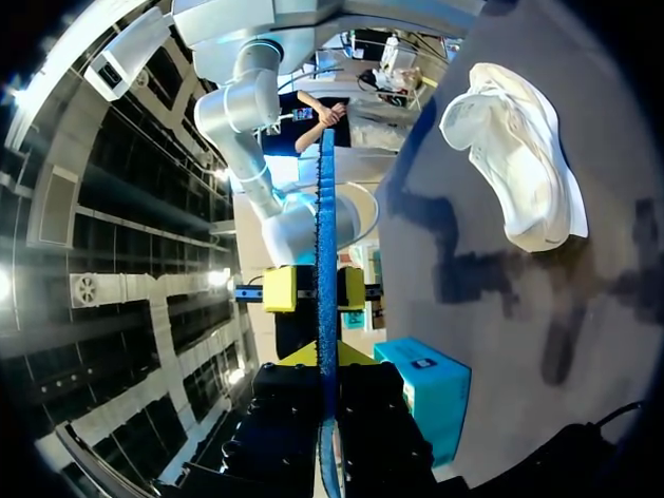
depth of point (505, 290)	0.287 m.
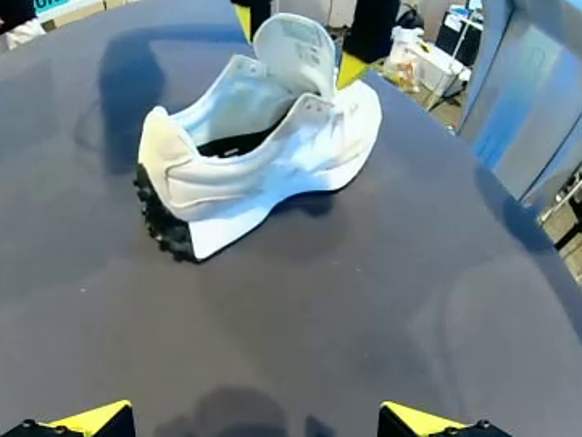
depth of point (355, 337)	0.251 m.
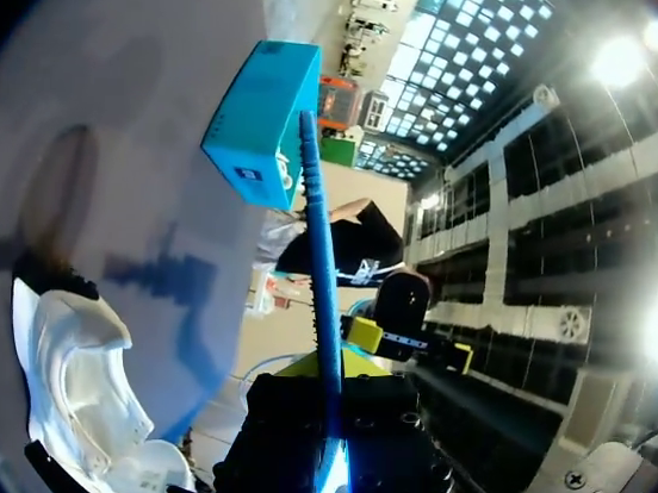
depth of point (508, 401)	3.668 m.
